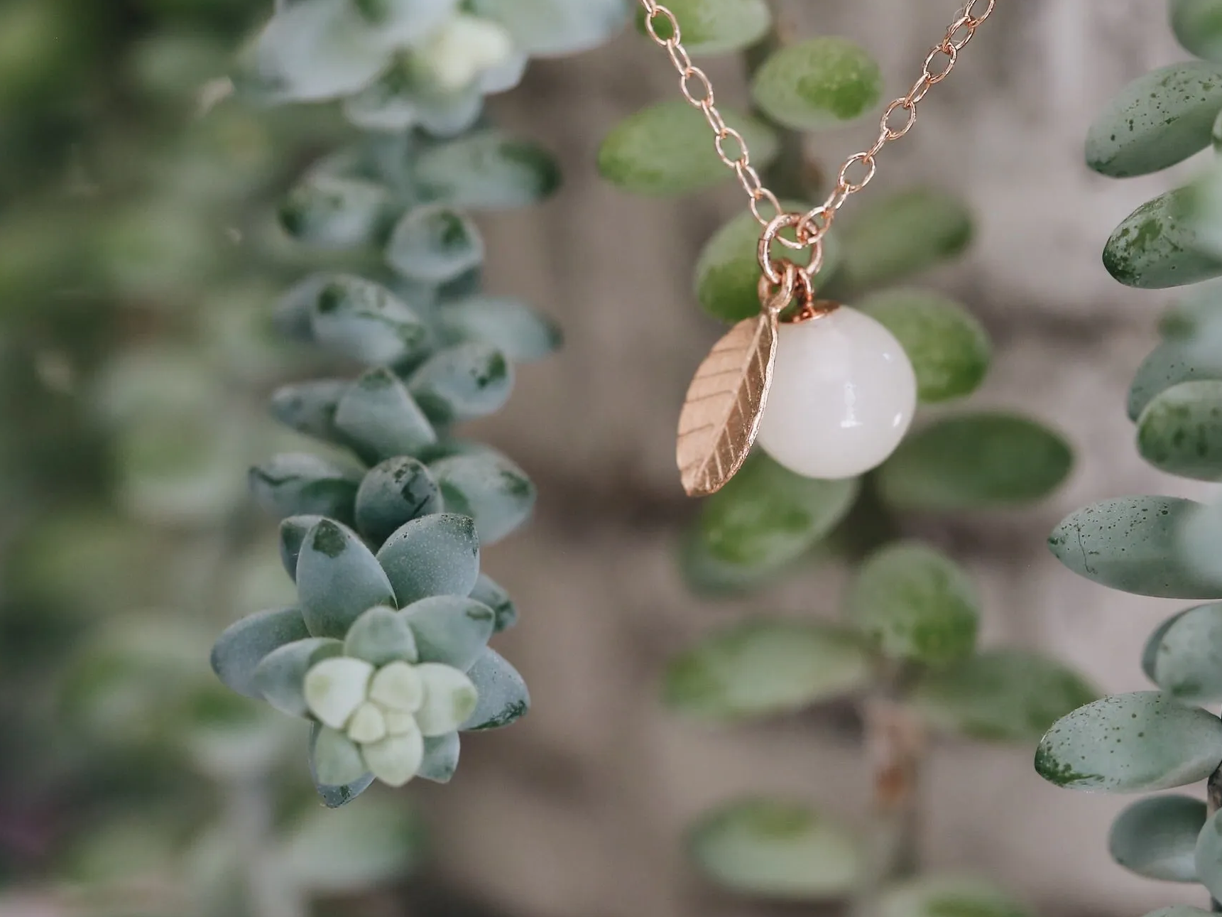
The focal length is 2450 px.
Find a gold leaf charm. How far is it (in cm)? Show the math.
Location: (726, 406)
Edges: (691, 494), (760, 314)
Apparent size = sqrt((760 - 691)^2 + (494 - 314)^2) = 193 px
True size ≈ 1.3 cm
Distance = focal length * true size / apparent size = 2450 * 1.3 / 193 = 16.5 cm
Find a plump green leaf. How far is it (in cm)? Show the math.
Location: (767, 668)
Edges: (661, 687), (870, 654)
Apparent size = sqrt((870 - 661)^2 + (687 - 654)^2) = 212 px
True size ≈ 1.6 cm
Distance = focal length * true size / apparent size = 2450 * 1.6 / 212 = 18.5 cm
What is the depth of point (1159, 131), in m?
0.151
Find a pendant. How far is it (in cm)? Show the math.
Location: (797, 397)
Edges: (677, 432), (911, 367)
Apparent size = sqrt((911 - 677)^2 + (432 - 367)^2) = 243 px
True size ≈ 1.7 cm
Distance = focal length * true size / apparent size = 2450 * 1.7 / 243 = 17.1 cm
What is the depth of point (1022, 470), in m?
0.178
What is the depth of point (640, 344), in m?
0.213
